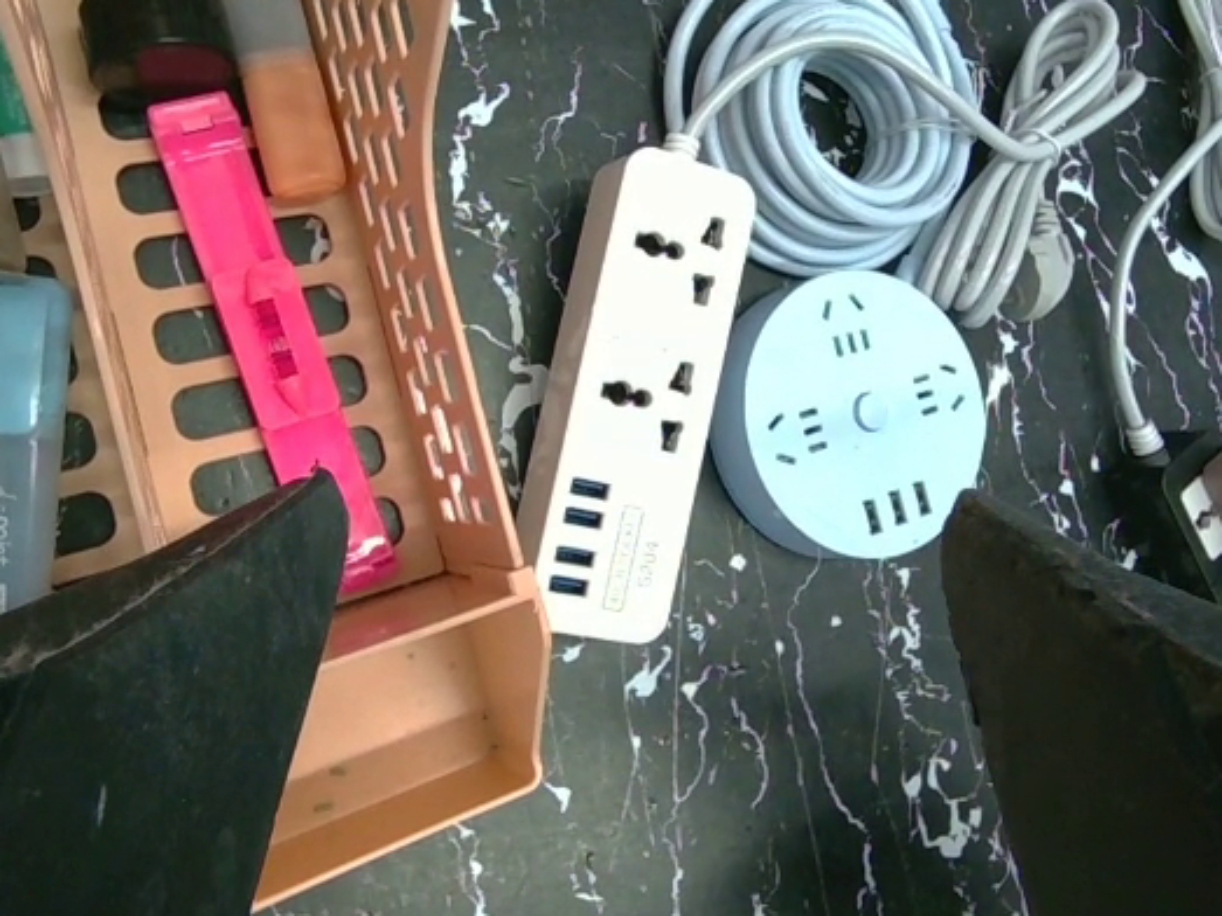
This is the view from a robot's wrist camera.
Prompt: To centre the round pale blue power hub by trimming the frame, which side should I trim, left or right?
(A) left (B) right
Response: A

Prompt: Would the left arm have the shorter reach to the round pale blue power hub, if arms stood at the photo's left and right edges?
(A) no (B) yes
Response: A

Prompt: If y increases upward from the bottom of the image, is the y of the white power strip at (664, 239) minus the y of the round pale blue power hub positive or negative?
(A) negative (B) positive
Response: B

